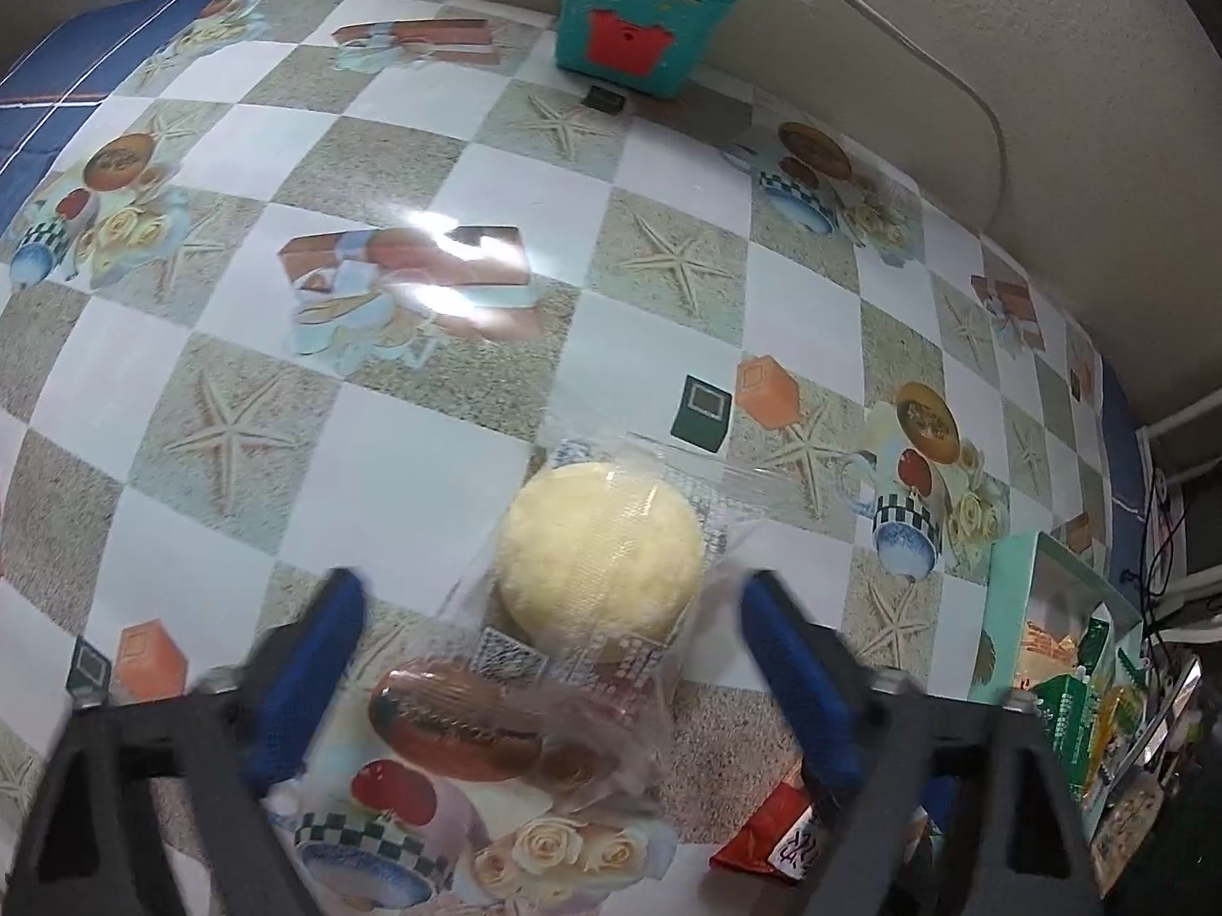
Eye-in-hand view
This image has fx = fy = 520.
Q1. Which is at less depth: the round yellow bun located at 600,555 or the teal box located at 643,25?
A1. The round yellow bun.

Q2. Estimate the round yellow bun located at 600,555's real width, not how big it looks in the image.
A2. Roughly 0.055 m.

